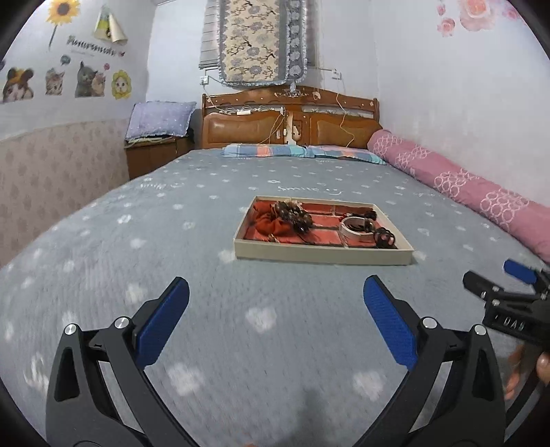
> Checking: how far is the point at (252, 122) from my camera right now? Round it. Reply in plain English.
The depth at the point at (252, 122) is 6 feet.
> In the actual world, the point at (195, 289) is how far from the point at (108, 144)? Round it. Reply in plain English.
The real-world distance between the point at (195, 289) and the point at (108, 144) is approximately 6 feet.
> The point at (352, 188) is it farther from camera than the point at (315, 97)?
no
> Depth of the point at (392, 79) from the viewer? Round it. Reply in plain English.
In this image, the depth of the point at (392, 79) is roughly 5 feet.
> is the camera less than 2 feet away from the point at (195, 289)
yes
